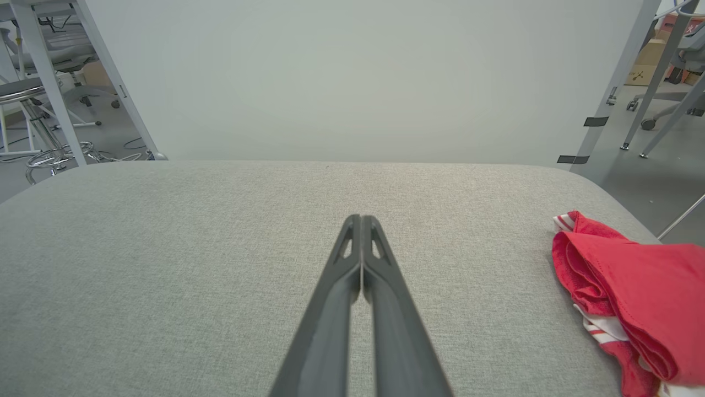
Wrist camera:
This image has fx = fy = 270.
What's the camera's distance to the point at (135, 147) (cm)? 160.7 cm
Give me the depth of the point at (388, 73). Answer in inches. 23.2 in
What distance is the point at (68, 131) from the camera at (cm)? 105.7 cm
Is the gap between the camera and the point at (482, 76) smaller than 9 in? No
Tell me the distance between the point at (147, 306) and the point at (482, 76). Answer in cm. 66.7 cm
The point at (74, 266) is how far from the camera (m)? 0.312 m
